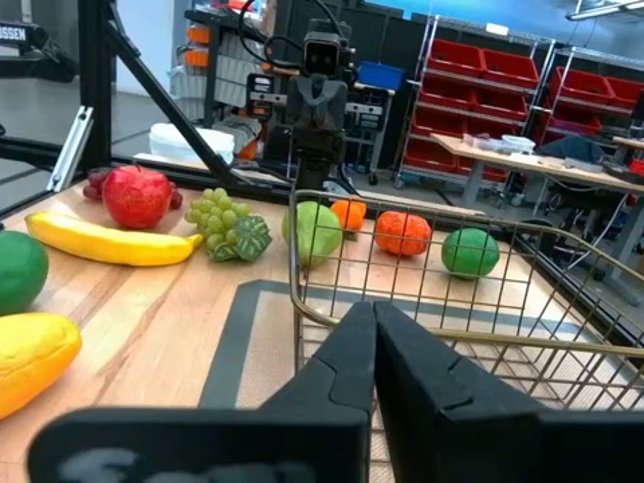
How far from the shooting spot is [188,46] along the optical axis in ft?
8.358

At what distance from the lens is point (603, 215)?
3153 millimetres

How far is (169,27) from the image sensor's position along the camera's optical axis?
17.840ft

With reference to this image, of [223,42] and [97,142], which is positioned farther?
[223,42]

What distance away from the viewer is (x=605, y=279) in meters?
3.033

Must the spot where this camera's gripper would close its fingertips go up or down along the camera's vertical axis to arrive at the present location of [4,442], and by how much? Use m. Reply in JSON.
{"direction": "down", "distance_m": 0.096}

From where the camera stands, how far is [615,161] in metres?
3.021

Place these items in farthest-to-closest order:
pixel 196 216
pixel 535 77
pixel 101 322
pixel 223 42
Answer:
pixel 535 77 → pixel 223 42 → pixel 196 216 → pixel 101 322

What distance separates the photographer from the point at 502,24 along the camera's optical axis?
177.73 inches

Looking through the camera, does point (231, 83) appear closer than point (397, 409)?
No

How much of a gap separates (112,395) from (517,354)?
0.366 m

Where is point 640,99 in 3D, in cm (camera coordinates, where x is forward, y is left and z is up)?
(392.6, -294.5, 130.8)

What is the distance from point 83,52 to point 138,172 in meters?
0.266

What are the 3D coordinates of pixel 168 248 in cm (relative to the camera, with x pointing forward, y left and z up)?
(46.8, 16.5, -0.8)

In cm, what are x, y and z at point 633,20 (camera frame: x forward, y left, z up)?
(450.6, -330.5, 233.8)

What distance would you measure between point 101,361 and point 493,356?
1.138 feet

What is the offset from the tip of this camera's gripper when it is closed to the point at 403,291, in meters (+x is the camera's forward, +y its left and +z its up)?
(0.412, -0.086, -0.042)

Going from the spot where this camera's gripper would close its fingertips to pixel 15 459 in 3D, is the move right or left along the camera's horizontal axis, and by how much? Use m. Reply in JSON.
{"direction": "left", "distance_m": 0.183}

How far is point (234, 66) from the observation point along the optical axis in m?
2.573

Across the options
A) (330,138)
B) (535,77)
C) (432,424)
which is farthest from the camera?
(535,77)

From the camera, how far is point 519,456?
0.125ft

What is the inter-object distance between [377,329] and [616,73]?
18.759ft

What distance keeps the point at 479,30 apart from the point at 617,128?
173.7 centimetres

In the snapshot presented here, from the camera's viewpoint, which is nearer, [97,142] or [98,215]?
[98,215]

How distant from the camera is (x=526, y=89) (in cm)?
423.5

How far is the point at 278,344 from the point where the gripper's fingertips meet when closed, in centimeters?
28.6

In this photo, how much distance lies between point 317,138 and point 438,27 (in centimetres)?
432.6
